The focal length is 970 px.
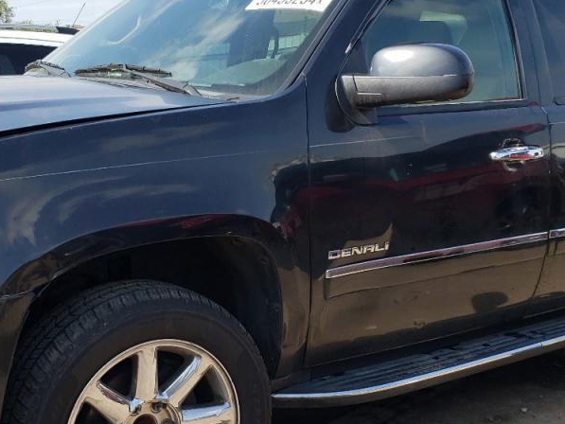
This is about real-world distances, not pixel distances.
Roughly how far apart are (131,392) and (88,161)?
2.23 ft

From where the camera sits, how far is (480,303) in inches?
148

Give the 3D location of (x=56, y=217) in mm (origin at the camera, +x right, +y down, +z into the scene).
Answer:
(-599, 14, 2555)

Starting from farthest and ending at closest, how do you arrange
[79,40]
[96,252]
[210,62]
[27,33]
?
[27,33] → [79,40] → [210,62] → [96,252]

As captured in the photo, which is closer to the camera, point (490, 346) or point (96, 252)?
point (96, 252)

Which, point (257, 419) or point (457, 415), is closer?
point (257, 419)

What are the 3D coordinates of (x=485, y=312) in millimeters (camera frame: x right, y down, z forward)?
(791, 394, 3837)

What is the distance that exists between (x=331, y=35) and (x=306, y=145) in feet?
1.43

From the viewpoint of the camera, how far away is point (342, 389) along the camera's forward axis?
3.26m

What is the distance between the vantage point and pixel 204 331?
283cm

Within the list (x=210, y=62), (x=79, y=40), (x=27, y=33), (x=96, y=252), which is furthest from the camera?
(x=27, y=33)

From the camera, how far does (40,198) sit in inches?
99.9

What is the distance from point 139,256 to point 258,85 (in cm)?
68

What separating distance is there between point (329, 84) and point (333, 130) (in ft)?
0.50

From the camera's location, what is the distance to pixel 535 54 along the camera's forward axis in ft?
13.1

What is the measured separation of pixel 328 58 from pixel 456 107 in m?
0.61

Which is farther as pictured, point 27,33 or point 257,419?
point 27,33

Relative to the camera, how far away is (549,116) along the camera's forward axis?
3916mm

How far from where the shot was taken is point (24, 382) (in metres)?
2.56

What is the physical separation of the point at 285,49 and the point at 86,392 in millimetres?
1362

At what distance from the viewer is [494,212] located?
12.0ft

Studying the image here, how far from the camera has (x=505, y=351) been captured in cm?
380

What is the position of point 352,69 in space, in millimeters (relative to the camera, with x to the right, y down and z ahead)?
(233, -477, 3308)
